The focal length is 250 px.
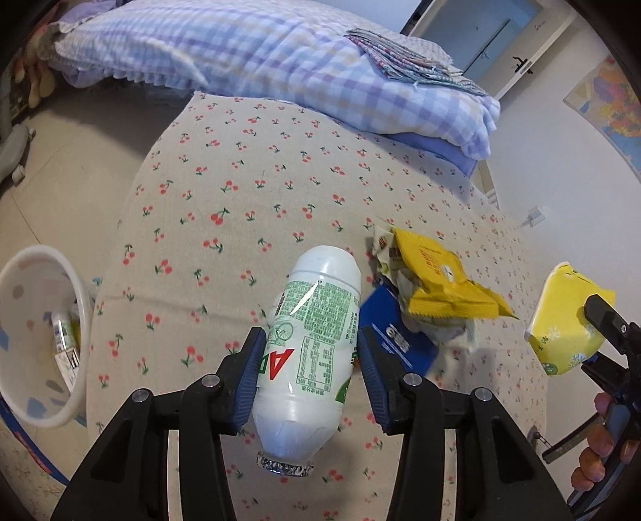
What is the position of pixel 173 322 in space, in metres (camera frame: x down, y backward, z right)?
(0.038, -0.158, -0.104)

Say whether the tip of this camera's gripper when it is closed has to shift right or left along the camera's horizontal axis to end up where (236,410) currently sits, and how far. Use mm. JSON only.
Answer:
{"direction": "left", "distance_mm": 24}

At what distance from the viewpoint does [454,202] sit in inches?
13.73

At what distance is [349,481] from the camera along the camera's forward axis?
0.149 meters

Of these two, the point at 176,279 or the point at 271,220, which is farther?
the point at 271,220

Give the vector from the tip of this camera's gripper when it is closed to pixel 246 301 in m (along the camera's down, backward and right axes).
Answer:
(-0.012, -0.052, -0.051)

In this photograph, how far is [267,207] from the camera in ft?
0.726

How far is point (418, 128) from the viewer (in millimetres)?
292

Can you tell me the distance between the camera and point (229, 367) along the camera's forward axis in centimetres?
8.3

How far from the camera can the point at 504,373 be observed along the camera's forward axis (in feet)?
0.854

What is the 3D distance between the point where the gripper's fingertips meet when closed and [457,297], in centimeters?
10.6

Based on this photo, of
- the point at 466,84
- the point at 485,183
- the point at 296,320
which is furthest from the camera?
the point at 485,183

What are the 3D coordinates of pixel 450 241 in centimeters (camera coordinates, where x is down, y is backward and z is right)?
(-4.0, -30.3, 18.9)

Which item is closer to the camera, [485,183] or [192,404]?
[192,404]

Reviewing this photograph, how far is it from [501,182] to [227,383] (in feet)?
5.511

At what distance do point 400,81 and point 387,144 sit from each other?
0.107 metres

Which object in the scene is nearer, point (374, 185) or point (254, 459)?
point (254, 459)

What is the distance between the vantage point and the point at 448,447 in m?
0.186

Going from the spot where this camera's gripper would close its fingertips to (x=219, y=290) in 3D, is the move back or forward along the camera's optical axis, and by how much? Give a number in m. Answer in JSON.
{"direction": "forward", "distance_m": 0.048}

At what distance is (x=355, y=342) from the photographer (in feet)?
0.369

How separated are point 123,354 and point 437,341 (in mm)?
264

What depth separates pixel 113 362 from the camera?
131 millimetres

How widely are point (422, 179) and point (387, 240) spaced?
0.582ft

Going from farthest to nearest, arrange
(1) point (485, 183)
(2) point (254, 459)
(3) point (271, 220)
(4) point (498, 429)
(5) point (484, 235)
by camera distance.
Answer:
(1) point (485, 183) > (5) point (484, 235) > (3) point (271, 220) > (2) point (254, 459) > (4) point (498, 429)

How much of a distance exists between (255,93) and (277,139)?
166 mm

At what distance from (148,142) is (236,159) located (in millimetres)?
583

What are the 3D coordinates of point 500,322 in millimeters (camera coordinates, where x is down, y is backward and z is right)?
(79, -294, 288)
